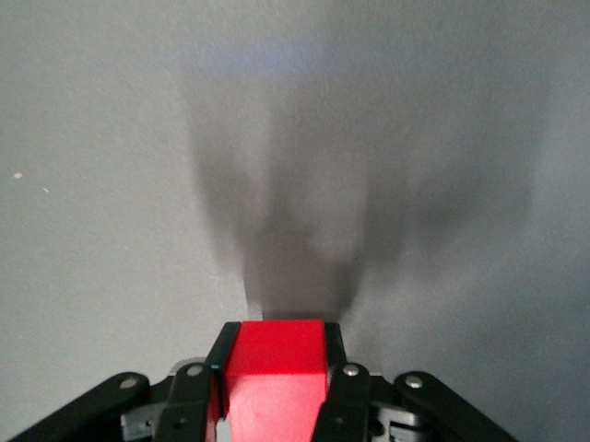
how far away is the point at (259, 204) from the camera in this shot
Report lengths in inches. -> That's 6.0 in.
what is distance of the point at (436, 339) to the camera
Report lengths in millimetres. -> Depth: 168 mm.
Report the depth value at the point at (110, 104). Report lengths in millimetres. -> It's about 143 mm away.
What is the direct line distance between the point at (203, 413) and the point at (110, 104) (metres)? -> That's roughly 0.122 m.
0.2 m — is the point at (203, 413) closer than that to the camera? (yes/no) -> yes
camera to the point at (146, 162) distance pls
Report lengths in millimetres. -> Approximately 150 mm.
